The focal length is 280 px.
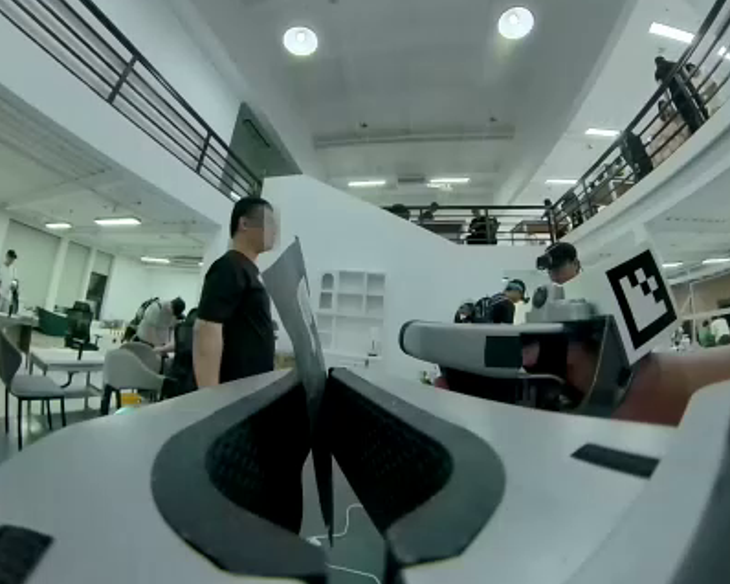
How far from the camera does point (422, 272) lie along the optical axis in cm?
426.9

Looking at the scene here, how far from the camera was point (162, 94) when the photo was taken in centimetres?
236.1

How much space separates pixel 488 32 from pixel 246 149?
5.928 meters

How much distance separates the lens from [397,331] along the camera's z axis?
410.4 centimetres

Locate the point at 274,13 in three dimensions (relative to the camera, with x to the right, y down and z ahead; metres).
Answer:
(-1.412, -4.733, 3.135)

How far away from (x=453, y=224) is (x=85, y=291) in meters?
9.637

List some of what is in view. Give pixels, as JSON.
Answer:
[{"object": "tea bag", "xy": [290, 302]}]

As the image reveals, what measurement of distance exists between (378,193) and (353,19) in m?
5.882

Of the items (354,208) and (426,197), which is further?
(426,197)

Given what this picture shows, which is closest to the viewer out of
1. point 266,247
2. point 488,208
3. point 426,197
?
point 266,247

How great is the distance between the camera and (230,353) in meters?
1.037

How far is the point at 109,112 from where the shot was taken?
5.308 feet

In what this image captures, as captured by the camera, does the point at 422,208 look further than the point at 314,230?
Yes

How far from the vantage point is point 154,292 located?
21.947 ft

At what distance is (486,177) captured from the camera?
321.53 inches

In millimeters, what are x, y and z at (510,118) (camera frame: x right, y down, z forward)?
(3694, -3982, 5656)

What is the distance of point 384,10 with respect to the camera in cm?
321.9

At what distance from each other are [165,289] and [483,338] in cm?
871.7
